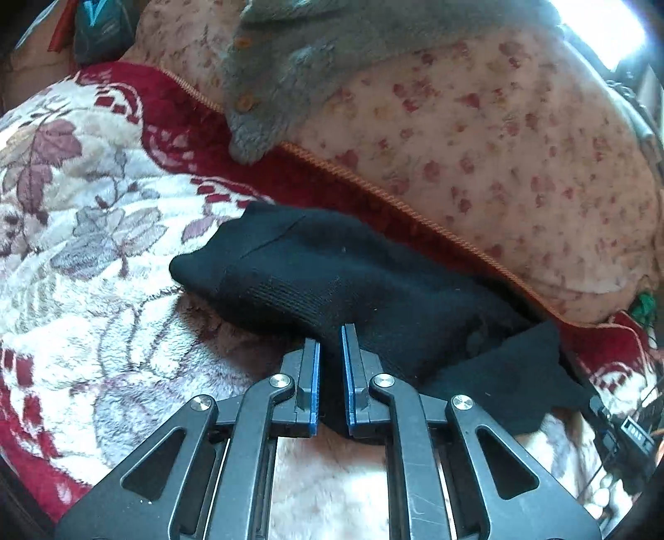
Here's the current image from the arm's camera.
Operator: Given point [245, 75] and point [507, 264], return the one closer to the camera.
Robot: point [245, 75]
Operator: Can you estimate how far point [281, 250] is from point [507, 264] in millimeters? Leave out the unit.
Robot: 364
Operator: I want to know how far point [437, 207] is from the camera. [millimeters] Leave out the unit.
Robot: 325
